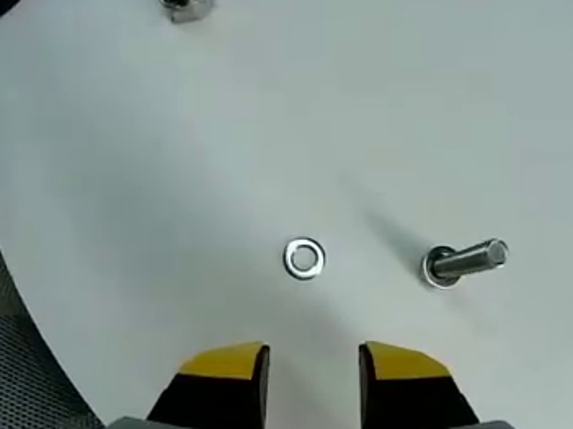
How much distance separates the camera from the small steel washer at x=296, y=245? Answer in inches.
6.3
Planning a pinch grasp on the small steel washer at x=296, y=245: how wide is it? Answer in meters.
0.019
